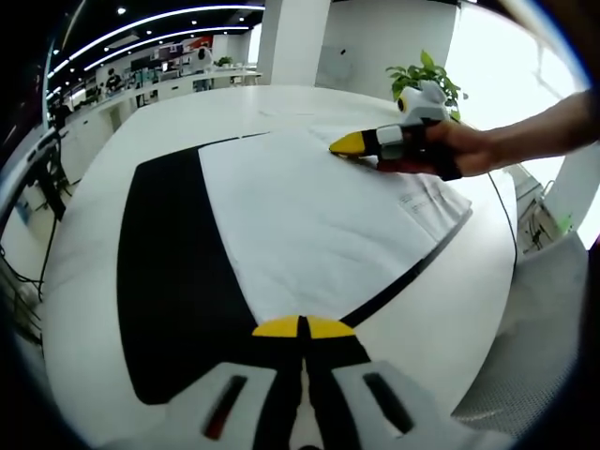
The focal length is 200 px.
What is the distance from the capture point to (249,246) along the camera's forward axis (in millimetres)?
155

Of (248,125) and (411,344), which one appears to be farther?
(248,125)

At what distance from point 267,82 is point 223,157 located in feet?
9.048

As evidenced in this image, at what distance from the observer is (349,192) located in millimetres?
216

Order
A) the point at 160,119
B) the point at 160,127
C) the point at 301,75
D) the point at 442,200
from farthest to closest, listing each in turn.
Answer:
the point at 301,75 → the point at 160,119 → the point at 160,127 → the point at 442,200

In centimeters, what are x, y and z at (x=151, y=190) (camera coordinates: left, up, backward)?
(18.5, 4.2, -18.8)

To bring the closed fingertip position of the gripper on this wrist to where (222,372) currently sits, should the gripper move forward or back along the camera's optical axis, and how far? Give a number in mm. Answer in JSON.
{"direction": "back", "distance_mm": 64}

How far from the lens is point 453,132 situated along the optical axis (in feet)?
0.556

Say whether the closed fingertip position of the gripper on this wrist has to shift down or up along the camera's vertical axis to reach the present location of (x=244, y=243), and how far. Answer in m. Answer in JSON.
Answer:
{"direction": "up", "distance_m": 0.044}

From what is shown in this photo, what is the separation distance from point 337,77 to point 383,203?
135.25 inches

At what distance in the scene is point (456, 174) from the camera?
0.194m

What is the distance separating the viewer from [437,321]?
126 millimetres

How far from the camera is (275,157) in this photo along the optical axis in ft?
0.842

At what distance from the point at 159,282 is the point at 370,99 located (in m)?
1.316

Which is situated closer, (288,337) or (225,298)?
(288,337)

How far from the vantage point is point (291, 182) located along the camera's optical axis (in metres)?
0.218

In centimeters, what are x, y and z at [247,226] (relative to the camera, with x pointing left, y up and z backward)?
(4.8, -0.1, -16.9)

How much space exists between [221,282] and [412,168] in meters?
0.258

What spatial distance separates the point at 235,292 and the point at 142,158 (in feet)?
0.974

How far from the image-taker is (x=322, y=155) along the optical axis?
271 mm

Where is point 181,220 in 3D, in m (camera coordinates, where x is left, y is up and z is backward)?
(0.116, 0.004, -0.165)

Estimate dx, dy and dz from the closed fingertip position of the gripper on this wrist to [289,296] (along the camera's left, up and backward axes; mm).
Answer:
(12, 9, -14)

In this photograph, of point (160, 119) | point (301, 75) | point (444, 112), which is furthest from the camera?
point (301, 75)

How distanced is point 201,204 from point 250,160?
97 mm

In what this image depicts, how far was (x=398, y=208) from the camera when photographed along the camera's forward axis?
20.8 centimetres

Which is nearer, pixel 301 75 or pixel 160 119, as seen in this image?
pixel 160 119

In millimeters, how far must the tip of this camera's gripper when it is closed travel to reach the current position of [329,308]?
19
